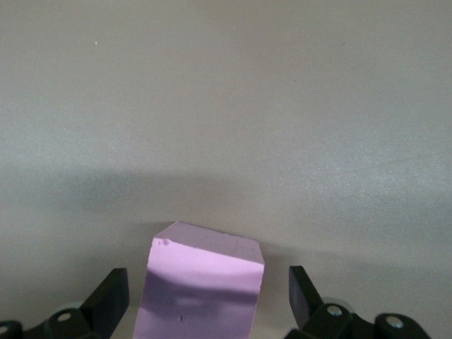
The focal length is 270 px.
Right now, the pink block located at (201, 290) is 17 millimeters from the gripper tips.
